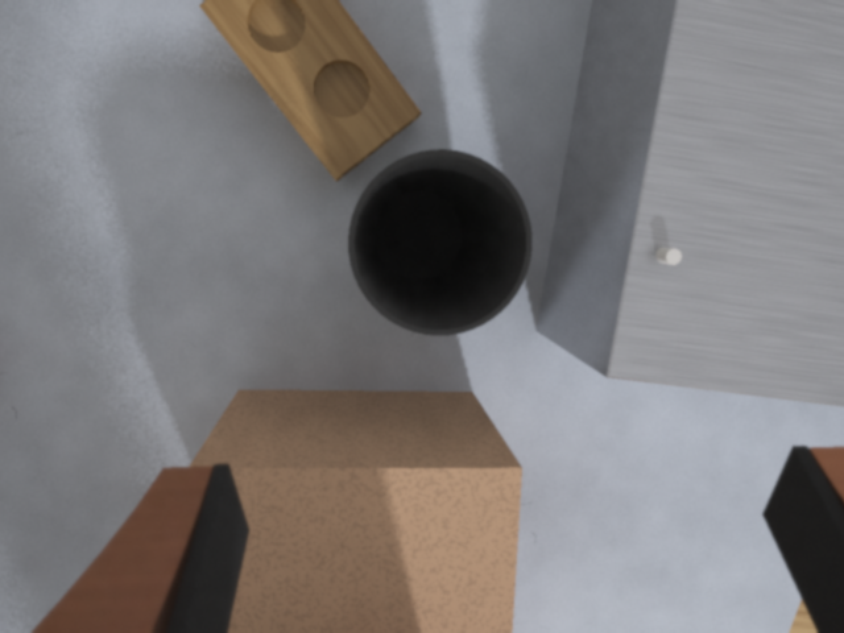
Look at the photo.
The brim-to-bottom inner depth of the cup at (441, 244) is 6.5 cm.
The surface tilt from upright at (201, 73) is 90 deg.
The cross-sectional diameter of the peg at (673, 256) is 0.4 cm.
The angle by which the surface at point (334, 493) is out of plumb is 90 deg.
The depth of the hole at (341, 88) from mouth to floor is 0.5 cm.
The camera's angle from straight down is 10 deg.
